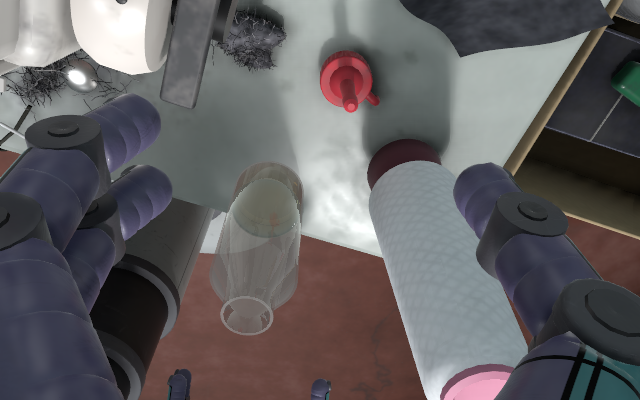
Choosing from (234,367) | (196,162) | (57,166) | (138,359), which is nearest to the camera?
(57,166)

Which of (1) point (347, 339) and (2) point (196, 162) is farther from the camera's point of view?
(1) point (347, 339)

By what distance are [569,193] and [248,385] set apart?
1354 millimetres

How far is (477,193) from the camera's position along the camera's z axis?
8.9 cm

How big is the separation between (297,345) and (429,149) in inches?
50.43

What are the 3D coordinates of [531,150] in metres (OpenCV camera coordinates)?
(0.265, -0.062, 0.591)

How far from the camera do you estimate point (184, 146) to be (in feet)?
1.119

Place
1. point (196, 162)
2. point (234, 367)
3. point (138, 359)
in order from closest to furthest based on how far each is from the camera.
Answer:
point (196, 162)
point (138, 359)
point (234, 367)

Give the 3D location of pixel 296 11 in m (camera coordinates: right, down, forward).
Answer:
(-0.015, -0.118, 0.296)

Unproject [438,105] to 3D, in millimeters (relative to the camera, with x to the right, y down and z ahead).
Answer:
(82, -66, 327)

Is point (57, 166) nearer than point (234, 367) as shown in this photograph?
Yes

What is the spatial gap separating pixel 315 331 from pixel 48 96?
4.145 ft

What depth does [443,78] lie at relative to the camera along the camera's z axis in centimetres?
31.8

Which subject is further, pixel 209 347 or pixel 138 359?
pixel 209 347

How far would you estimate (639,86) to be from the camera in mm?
416

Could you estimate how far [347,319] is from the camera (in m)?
1.451

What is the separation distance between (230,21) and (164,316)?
1.611ft

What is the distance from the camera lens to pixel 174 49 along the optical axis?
0.605 feet

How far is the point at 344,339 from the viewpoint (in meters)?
1.493

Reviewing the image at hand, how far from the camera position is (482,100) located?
32.5 cm

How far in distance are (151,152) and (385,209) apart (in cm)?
17.9

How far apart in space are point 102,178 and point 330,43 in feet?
0.830

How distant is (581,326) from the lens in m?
0.061
